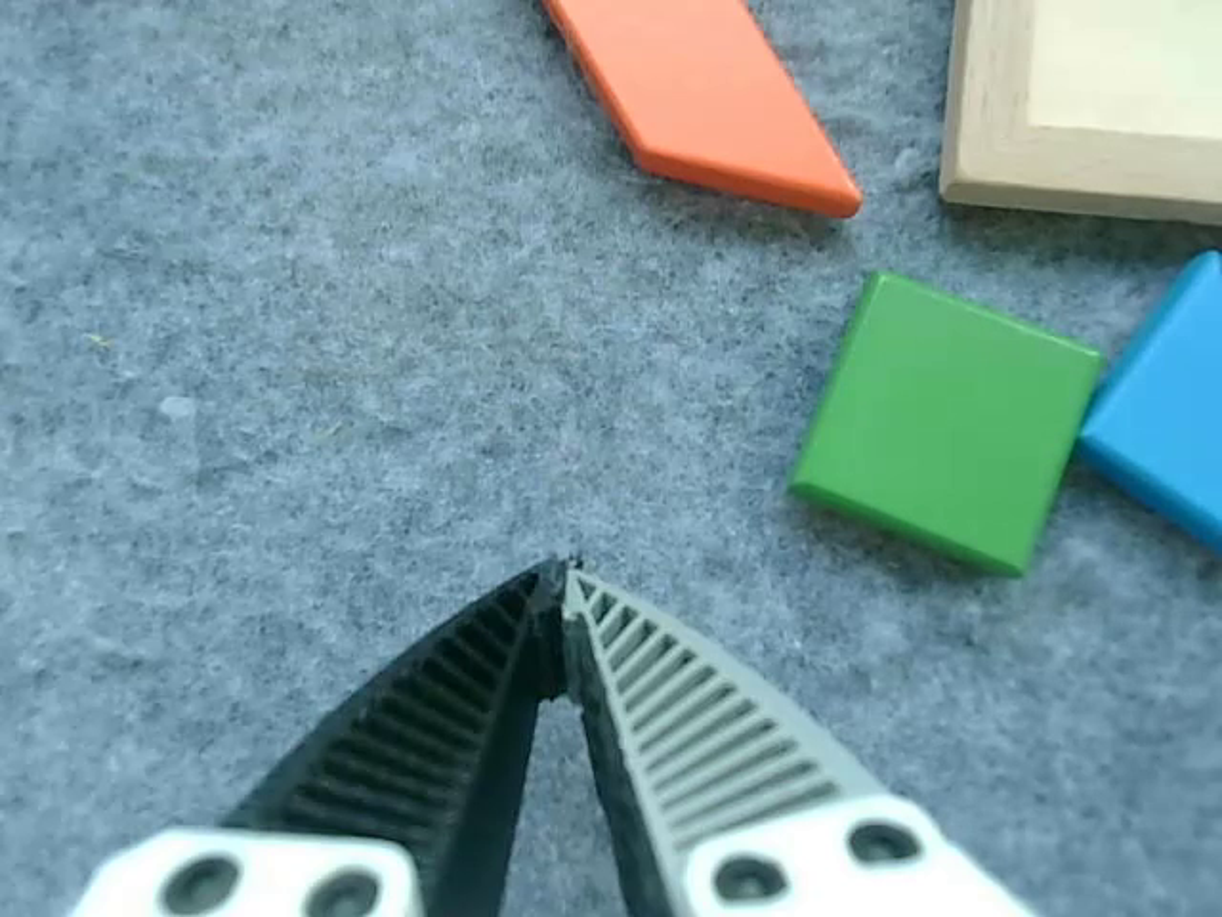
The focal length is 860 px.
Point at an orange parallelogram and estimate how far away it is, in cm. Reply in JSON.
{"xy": [697, 92], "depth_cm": 13.1}
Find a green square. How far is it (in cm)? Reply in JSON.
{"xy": [946, 446], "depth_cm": 12.4}
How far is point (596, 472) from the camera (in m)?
0.137
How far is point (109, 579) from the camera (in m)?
0.142
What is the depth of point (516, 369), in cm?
14.0
